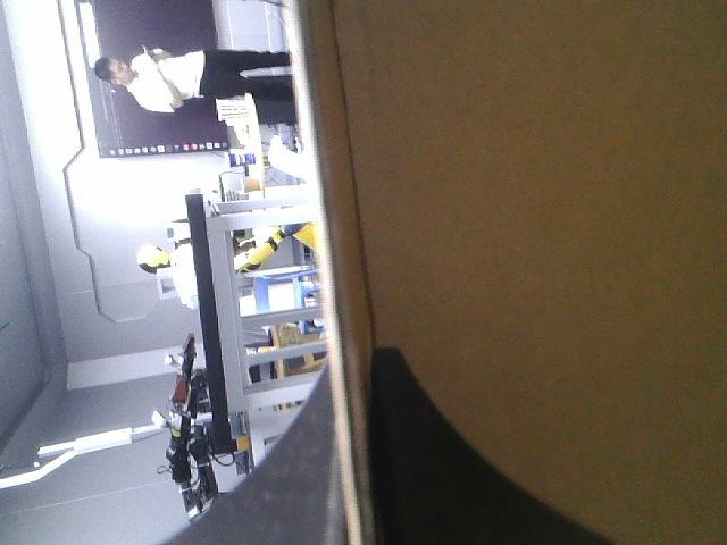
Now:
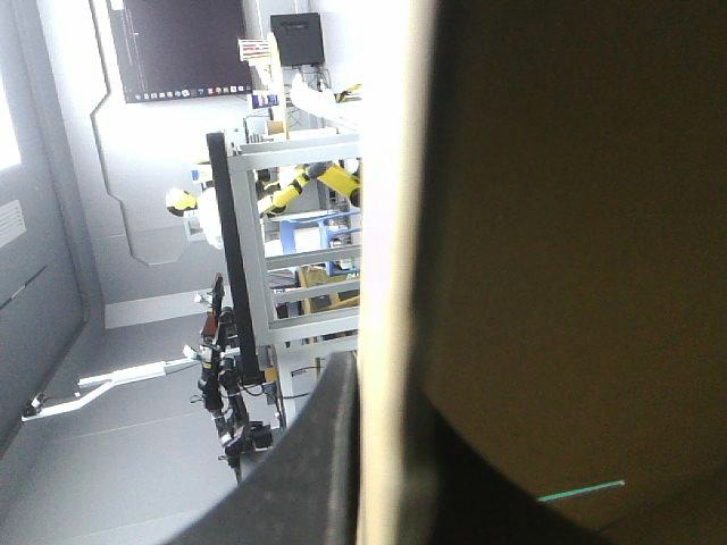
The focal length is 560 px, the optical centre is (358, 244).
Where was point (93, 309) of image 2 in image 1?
[56, 368]
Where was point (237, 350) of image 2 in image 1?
[208, 416]
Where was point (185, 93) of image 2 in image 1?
[161, 149]
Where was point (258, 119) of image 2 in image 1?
[234, 175]
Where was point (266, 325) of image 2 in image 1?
[240, 390]
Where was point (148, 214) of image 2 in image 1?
[118, 269]
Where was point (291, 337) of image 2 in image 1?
[264, 403]
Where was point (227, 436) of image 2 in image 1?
[195, 510]
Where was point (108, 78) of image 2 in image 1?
[83, 133]
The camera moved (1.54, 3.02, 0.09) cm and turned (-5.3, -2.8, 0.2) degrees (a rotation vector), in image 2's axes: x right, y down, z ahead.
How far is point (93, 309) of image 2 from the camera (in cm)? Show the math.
In image 1: (56, 368)
Lens distortion: small
Without the rotation = (56, 368) rotated by (5.3, 2.8, -0.2) degrees = (95, 313)
Parallax in y = 313 − 309 = 4 px, too small to triangulate
Estimated depth ≈ 530.4 cm
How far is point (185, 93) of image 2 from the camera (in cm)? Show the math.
In image 1: (161, 149)
Lens distortion: small
Without the rotation = (161, 149) rotated by (5.3, 2.8, -0.2) degrees = (187, 97)
Parallax in y = 97 − 93 = 4 px, too small to triangulate
Estimated depth ≈ 494.5 cm
